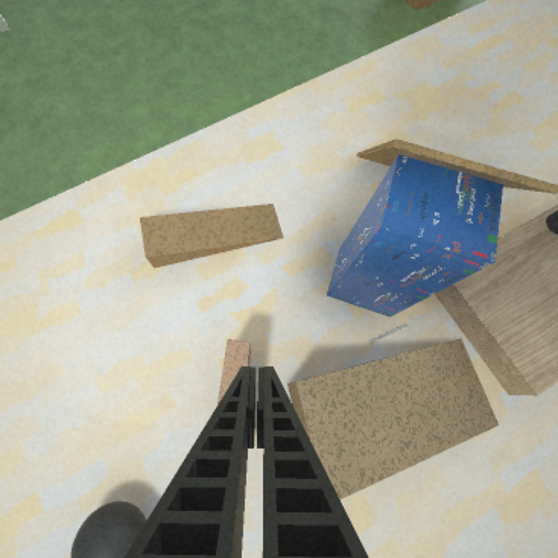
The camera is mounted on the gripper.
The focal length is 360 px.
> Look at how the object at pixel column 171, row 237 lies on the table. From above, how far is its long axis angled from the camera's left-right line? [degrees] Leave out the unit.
16
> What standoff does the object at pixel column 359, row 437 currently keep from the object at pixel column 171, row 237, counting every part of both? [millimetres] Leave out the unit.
150
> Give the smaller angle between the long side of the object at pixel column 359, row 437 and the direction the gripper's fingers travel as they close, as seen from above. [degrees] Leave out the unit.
14
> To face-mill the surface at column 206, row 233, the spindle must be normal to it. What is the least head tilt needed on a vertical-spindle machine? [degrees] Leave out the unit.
13
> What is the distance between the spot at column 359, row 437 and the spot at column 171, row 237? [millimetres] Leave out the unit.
252
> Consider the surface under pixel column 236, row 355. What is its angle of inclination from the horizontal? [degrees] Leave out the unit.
0
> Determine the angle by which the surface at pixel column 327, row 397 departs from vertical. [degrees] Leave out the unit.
68
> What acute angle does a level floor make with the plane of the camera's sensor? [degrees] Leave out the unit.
17
